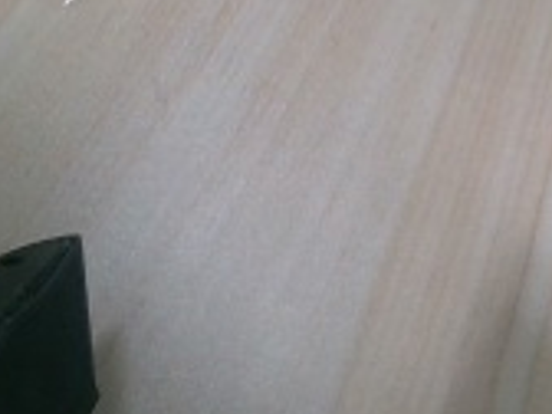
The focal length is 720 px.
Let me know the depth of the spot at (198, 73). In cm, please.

roughly 13.2 cm

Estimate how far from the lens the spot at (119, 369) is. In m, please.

roughly 0.106 m

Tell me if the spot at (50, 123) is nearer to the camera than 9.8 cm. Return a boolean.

false

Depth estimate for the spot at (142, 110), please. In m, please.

roughly 0.128 m

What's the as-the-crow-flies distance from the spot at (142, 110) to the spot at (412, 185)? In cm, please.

roughly 4.9 cm

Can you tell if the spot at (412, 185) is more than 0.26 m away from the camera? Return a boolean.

false

